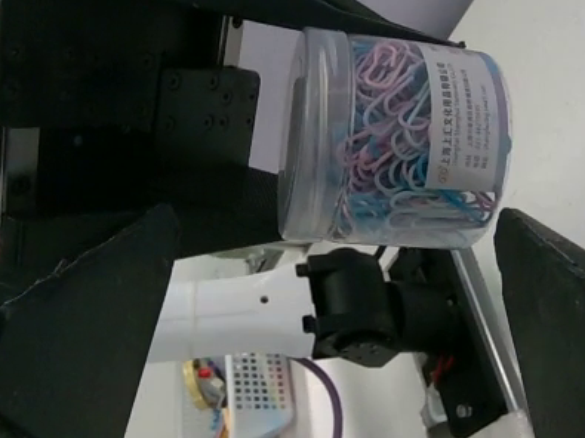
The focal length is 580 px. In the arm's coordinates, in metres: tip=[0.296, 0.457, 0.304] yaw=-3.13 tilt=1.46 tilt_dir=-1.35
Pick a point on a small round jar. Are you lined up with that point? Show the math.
Small round jar: at (394, 162)
Going straight down, the gripper lands at: (334, 217)
Gap right in the picture ≈ 0.018 m
Gap up in the picture ≈ 0.010 m
Picture right, in the arm's axes = (cos(yaw), sin(yaw)) = (cos(-3.13), sin(-3.13)) = (-1.000, -0.012)
Picture up, in the arm's axes = (-sin(yaw), cos(yaw)) = (0.012, -1.000)
Move = gap right * picture right + gap up * picture up = 0.018 * (-1.000, -0.012) + 0.010 * (0.012, -1.000) = (-0.018, -0.010) m
Goal = tip + move = (0.296, 0.457) + (-0.018, -0.010) = (0.278, 0.447) m
Length of the move = sqrt((-0.018)^2 + (-0.010)^2) = 0.021 m
Lined up (within 0.02 m)? 0.021 >= 0.02, so no
